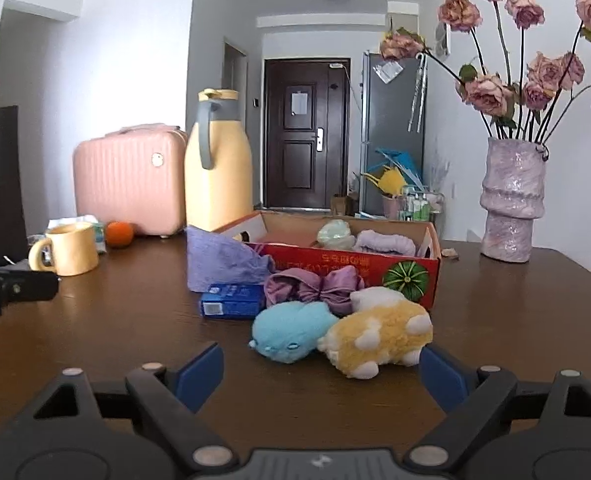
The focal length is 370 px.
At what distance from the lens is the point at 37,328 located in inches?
15.03

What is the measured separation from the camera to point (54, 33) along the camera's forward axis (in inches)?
112.46

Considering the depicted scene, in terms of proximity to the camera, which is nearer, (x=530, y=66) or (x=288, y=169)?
(x=530, y=66)

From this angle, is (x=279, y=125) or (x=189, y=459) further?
(x=279, y=125)

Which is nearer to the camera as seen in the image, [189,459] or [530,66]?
[189,459]

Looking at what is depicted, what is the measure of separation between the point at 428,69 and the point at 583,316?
9.785 feet

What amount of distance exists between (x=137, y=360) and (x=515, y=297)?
512 mm

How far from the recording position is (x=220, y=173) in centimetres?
68.1

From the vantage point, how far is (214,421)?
258mm

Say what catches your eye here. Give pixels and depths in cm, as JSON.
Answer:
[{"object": "yellow plush", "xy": [379, 337], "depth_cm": 30.4}, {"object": "box", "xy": [352, 258], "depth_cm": 45.4}]

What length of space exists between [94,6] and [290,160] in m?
3.299

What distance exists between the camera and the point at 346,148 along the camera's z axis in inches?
192.14

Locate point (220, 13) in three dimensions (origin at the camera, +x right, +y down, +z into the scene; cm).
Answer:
(-80.1, -231.8, 319.9)

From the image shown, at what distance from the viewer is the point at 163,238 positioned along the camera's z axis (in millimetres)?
800

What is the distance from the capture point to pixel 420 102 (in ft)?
9.691

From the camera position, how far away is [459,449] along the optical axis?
5.6 centimetres

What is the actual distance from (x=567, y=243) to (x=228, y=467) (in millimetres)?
920

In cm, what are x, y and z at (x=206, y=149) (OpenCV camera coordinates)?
(-16.1, -16.4, 64.0)
